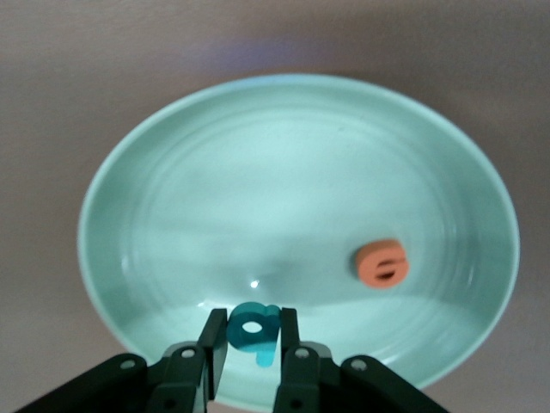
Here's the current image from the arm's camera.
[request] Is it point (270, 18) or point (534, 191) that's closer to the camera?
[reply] point (270, 18)
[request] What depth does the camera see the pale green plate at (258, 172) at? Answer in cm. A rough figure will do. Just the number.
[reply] 15
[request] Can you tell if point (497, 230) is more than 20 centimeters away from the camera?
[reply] no
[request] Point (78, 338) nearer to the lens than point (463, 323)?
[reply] no
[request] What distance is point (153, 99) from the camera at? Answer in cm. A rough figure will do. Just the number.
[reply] 14
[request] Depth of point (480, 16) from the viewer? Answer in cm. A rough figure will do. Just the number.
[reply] 12
